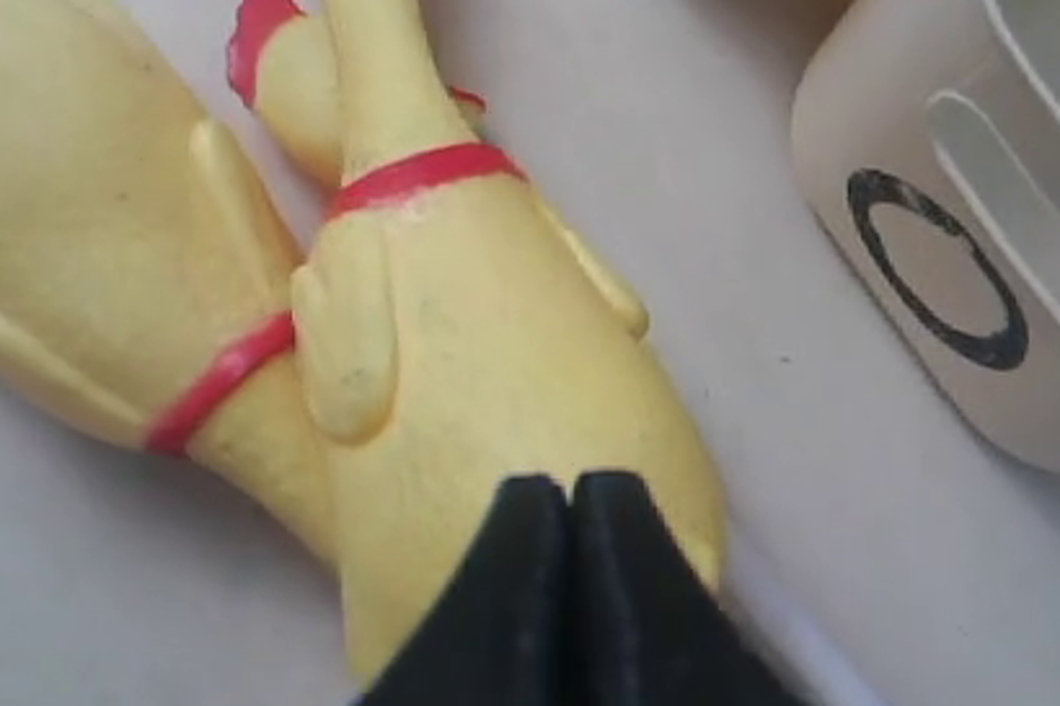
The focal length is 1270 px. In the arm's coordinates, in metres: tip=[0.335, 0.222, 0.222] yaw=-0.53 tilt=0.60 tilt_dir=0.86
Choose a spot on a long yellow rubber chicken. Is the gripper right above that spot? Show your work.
Long yellow rubber chicken: pixel (474, 355)
Spot straight below the gripper: (441, 537)
Gap right in the picture ≈ 0.001 m
Gap up in the picture ≈ 0.039 m
Picture right, in the arm's axes = (cos(yaw), sin(yaw)) = (cos(-0.53), sin(-0.53)) = (0.863, -0.506)
Picture up, in the arm's axes = (-sin(yaw), cos(yaw)) = (0.506, 0.863)
Move = gap right × picture right + gap up × picture up = 0.001 × (0.863, -0.506) + 0.039 × (0.506, 0.863) = (0.021, 0.033) m
Target = tip + move = (0.335, 0.222) + (0.021, 0.033) = (0.356, 0.255) m
Distance to move = √(0.021² + 0.033²) = 0.039 m
Lined up (within 0.02 m)? 0.039 ≥ 0.02, so no
